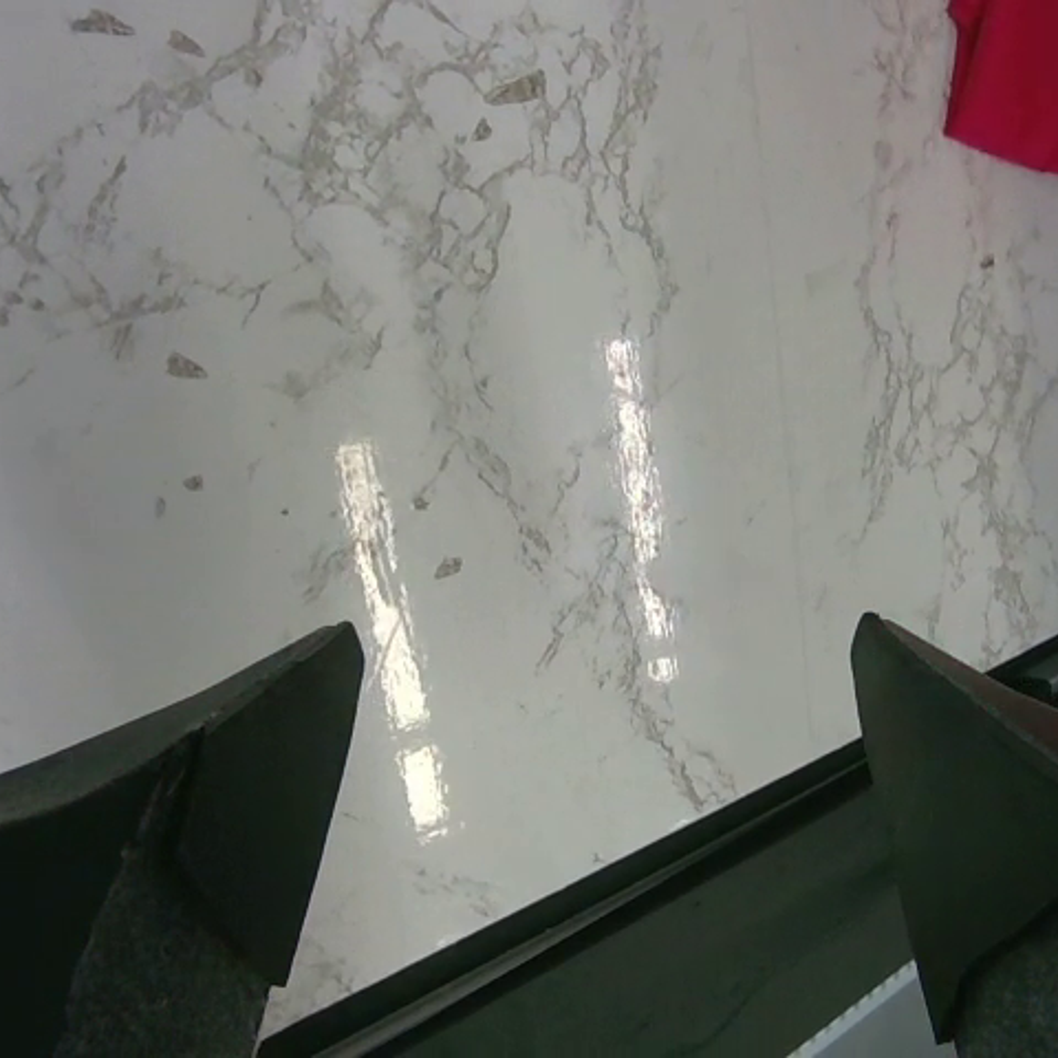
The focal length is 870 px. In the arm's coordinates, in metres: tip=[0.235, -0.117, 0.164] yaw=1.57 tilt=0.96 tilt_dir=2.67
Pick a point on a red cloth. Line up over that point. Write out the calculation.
Red cloth: pixel (1043, 100)
Where the gripper would land: (345, 566)
Offset right in the picture ≈ 0.350 m
Offset up in the picture ≈ 0.219 m
Picture right, in the arm's axes = (cos(yaw), sin(yaw)) = (cos(1.57), sin(1.57)) = (0.001, 1.000)
Picture up, in the arm's axes = (-sin(yaw), cos(yaw)) = (-1.000, 0.001)
Move = offset right × picture right + offset up × picture up = 0.350 × (0.001, 1.000) + 0.219 × (-1.000, 0.001) = (-0.219, 0.350) m
Target = tip + move = (0.235, -0.117) + (-0.219, 0.350) = (0.016, 0.233) m
Length of the move = √((-0.219)² + 0.350²) = 0.413 m
Lined up to begin with (within 0.02 m)? 0.413 ≥ 0.02, so no
